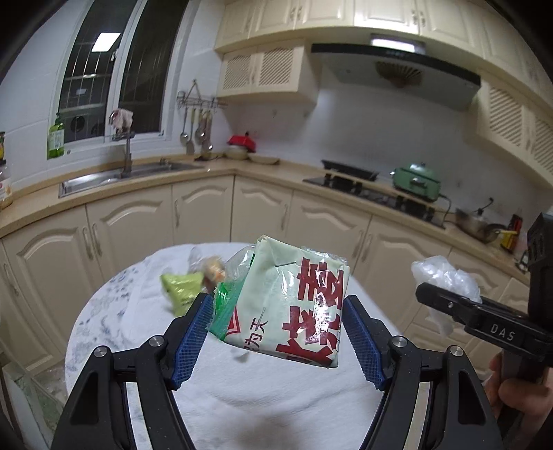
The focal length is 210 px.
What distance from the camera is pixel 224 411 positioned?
0.595 feet

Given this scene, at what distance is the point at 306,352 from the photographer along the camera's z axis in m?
0.091

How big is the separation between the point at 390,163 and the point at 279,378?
1479 millimetres

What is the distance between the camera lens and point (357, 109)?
4.272 feet

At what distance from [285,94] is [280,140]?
18.35 inches

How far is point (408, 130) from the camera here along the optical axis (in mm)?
1128

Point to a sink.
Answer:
(104,178)

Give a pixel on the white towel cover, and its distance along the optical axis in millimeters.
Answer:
(277, 398), 206 millimeters

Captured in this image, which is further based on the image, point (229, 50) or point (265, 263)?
point (229, 50)

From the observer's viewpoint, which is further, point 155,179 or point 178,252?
point 155,179

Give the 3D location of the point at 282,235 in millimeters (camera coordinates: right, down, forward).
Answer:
(47, 15, 1275)

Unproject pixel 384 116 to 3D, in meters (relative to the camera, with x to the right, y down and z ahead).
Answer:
(0.757, -0.808, 1.201)

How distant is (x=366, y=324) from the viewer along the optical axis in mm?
83

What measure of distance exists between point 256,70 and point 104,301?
176.5cm

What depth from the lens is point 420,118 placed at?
1044mm

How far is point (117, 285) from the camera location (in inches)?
13.59

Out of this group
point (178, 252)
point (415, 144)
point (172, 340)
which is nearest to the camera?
point (172, 340)

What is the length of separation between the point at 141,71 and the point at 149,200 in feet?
3.570

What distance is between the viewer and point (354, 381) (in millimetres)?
231
